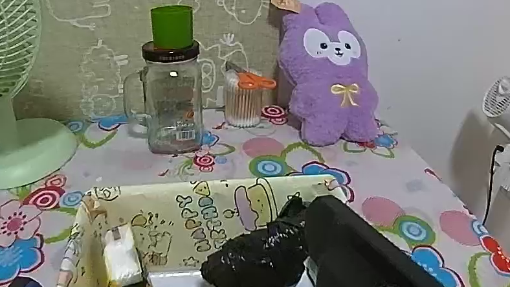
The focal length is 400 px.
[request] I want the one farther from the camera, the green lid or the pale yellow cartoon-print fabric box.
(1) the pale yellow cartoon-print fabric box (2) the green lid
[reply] (2)
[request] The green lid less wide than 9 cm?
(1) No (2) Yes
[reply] (2)
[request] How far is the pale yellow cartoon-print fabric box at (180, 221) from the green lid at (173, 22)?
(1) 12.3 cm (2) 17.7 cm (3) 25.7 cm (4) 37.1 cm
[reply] (3)
